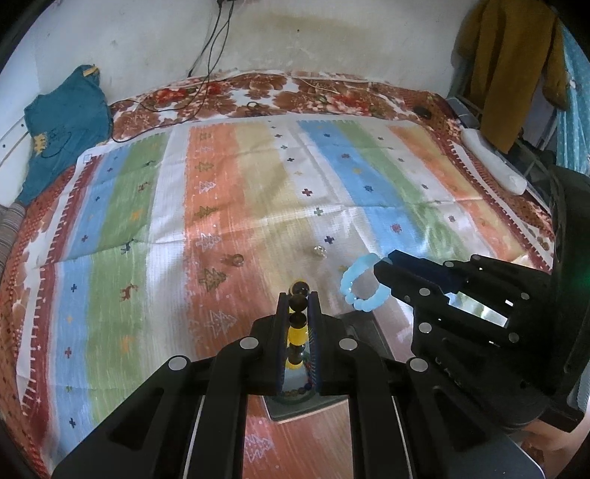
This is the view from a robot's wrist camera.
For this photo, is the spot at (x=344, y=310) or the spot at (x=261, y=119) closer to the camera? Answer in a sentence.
It looks like the spot at (x=344, y=310) is nearer.
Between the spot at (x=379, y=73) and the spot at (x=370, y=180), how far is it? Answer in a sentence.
My estimate is 78.6 cm.
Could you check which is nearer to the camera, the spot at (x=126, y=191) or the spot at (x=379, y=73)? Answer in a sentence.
The nearer one is the spot at (x=126, y=191).
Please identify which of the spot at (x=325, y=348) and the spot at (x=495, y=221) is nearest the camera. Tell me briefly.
Should be the spot at (x=325, y=348).
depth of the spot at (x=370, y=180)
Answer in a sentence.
The depth is 48.5 cm.
